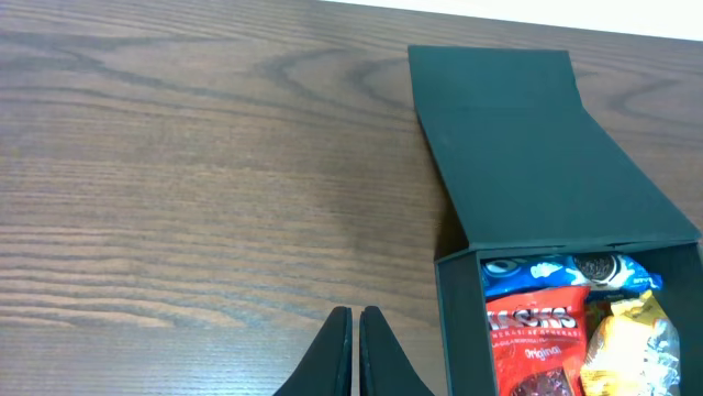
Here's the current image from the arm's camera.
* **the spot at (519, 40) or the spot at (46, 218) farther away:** the spot at (519, 40)
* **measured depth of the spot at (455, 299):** 12 in
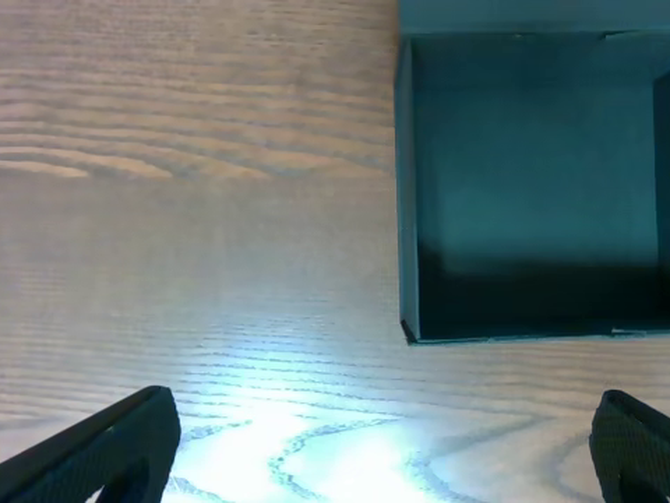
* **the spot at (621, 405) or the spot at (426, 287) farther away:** the spot at (426, 287)
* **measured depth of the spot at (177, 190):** 14 in
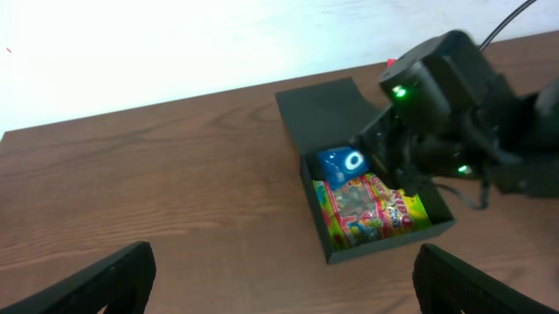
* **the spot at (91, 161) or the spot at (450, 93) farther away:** the spot at (91, 161)
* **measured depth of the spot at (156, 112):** 27 in
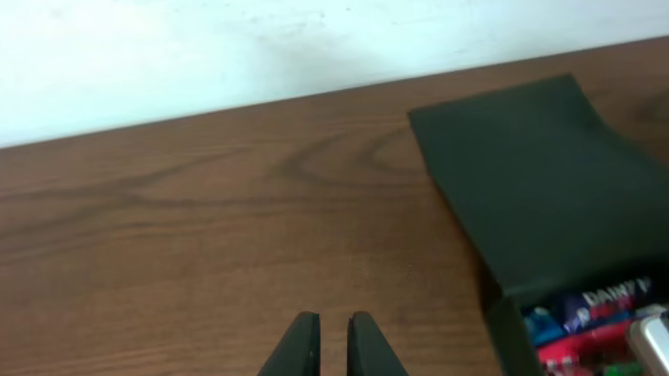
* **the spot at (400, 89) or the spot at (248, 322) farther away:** the spot at (400, 89)
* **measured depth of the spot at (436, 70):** 21 in
